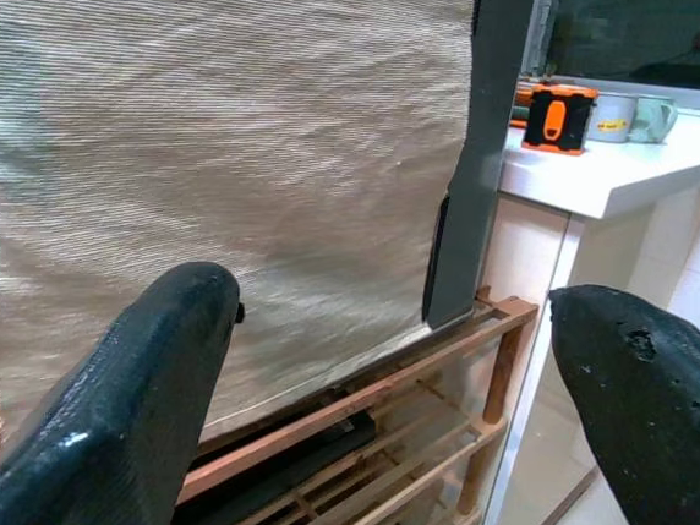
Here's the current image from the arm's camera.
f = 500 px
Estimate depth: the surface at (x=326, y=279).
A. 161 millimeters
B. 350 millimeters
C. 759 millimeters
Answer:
B
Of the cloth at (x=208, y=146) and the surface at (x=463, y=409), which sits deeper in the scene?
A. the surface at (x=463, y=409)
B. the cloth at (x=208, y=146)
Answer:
A
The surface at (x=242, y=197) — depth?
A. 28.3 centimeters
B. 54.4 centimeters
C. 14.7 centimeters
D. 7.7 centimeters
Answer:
A
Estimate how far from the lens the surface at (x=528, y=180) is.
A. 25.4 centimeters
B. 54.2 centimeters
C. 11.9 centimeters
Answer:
B
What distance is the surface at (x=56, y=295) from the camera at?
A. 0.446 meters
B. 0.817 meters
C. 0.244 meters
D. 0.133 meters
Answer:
C
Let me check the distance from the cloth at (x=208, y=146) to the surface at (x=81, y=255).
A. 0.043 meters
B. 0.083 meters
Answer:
B
